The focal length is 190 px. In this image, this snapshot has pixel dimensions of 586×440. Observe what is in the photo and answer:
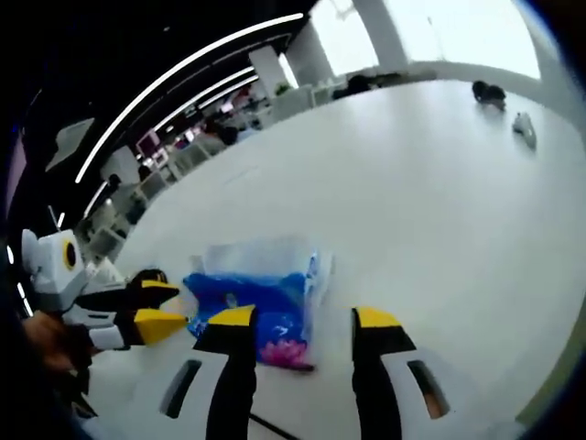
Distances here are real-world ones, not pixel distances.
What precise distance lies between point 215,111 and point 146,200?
3.86 meters

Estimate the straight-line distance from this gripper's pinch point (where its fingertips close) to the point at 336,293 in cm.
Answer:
2.5

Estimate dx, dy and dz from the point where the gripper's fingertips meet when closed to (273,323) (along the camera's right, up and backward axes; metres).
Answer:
(-0.033, -0.019, -0.003)

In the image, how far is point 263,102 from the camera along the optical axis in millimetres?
4796

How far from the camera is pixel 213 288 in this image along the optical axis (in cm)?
15.3

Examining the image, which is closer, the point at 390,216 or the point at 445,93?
the point at 390,216

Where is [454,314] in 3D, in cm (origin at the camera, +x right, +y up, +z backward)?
(10.5, -6.3, -9.2)

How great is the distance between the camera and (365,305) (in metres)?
0.13

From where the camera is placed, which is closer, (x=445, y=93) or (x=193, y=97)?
(x=445, y=93)

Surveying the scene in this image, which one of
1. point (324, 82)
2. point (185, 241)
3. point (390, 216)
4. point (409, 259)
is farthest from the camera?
point (324, 82)

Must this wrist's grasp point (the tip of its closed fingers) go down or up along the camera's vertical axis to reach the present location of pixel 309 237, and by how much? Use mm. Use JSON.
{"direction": "up", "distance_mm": 40}

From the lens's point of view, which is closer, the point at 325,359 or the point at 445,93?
the point at 325,359

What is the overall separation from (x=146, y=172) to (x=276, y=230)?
3.21m

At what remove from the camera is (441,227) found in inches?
5.76

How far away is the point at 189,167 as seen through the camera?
2272mm

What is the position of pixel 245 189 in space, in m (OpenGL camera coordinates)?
(-0.113, 0.069, -0.378)

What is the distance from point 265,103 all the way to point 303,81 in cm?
130.6

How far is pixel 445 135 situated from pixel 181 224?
0.59 meters

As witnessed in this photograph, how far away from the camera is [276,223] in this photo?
9.83 inches

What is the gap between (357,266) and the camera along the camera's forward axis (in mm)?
158

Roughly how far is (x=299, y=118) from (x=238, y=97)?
5.34 meters

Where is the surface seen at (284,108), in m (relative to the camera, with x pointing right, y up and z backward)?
(-0.160, 1.037, -1.540)

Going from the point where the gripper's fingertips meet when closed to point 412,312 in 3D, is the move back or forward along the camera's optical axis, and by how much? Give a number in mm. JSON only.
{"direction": "back", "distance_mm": 18}

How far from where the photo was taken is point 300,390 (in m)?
0.10

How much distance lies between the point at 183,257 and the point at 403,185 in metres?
0.35

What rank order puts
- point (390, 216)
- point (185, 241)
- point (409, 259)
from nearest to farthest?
point (409, 259) → point (390, 216) → point (185, 241)

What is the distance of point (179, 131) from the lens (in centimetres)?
261.4
